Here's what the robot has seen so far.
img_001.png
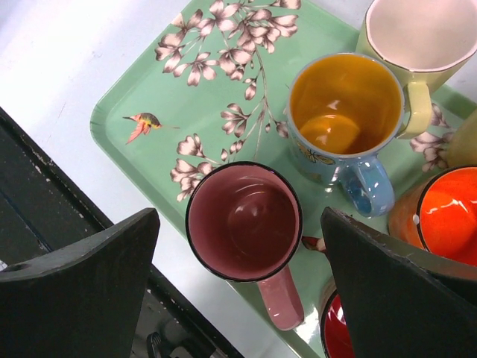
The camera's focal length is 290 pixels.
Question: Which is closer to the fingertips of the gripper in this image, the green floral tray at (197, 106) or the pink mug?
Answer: The pink mug

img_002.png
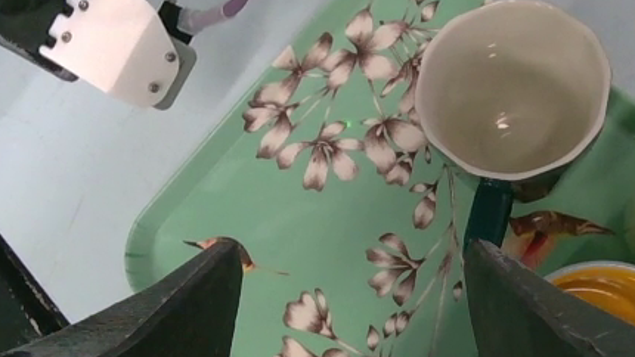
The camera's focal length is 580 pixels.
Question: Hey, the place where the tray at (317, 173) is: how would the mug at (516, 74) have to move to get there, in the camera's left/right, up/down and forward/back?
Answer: Left by 113 millimetres; down by 52 millimetres; forward by 79 millimetres

